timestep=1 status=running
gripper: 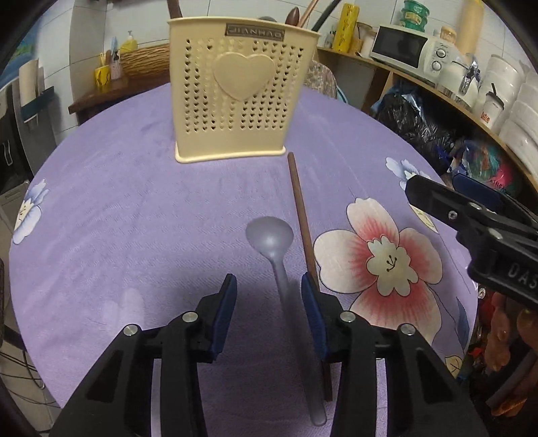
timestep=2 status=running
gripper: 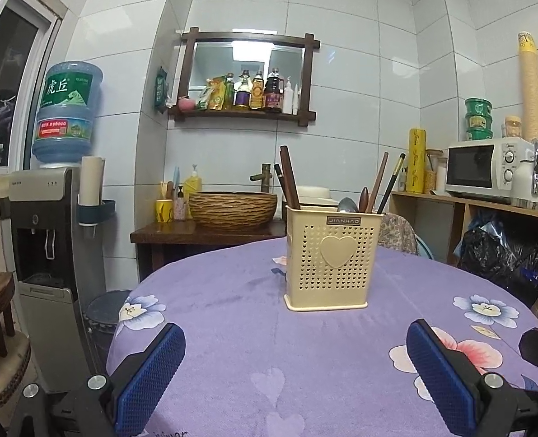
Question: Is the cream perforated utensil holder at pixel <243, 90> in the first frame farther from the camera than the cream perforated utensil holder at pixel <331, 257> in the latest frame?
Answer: no

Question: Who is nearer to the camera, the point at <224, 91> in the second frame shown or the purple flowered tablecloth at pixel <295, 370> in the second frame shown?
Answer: the purple flowered tablecloth at pixel <295, 370> in the second frame shown

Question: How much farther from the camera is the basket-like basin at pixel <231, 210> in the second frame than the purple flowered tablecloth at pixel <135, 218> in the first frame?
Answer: 88.2 cm

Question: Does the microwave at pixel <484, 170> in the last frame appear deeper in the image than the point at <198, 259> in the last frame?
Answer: yes

